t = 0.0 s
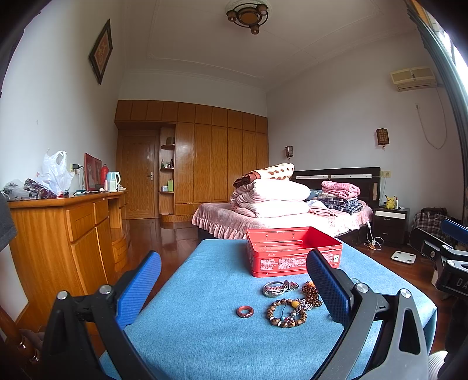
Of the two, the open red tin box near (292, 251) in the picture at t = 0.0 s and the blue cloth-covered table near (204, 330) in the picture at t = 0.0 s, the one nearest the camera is the blue cloth-covered table.
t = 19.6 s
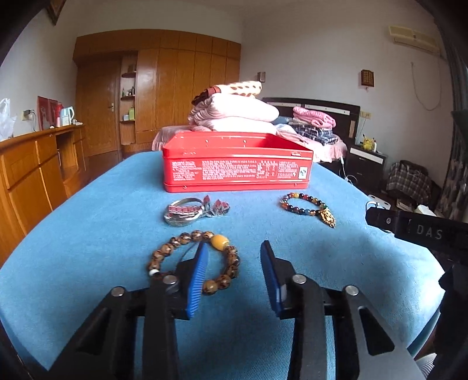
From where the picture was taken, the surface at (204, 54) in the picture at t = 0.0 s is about 2.73 meters away.
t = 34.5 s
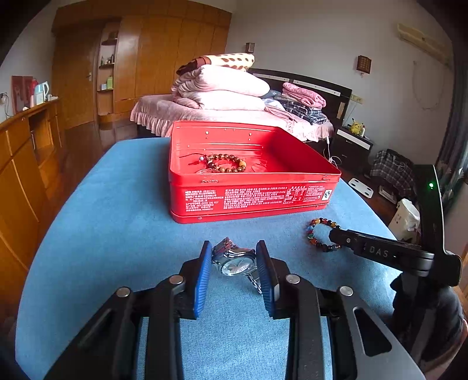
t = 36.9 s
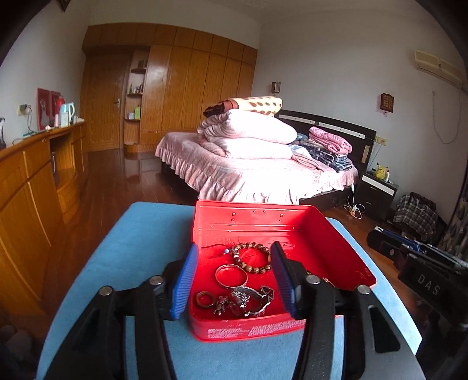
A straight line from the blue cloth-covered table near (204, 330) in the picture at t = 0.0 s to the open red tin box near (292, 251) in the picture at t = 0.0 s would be 0.26 meters long.
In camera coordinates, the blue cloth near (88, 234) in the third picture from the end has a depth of 0.15 meters.
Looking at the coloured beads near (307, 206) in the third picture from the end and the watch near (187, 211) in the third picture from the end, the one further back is the coloured beads.
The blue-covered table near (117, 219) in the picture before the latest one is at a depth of 0.19 meters.
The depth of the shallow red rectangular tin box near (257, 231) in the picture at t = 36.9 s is 0.36 meters.
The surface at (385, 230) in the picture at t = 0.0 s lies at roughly 1.62 meters from the camera.
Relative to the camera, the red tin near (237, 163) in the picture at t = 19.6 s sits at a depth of 0.26 meters.
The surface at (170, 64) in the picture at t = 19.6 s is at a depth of 2.56 meters.
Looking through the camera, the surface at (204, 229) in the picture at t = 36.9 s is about 0.34 meters away.
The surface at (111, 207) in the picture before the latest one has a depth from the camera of 0.20 meters.
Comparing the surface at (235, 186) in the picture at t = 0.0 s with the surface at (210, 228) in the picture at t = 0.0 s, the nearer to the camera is the surface at (235, 186) in the picture at t = 0.0 s.
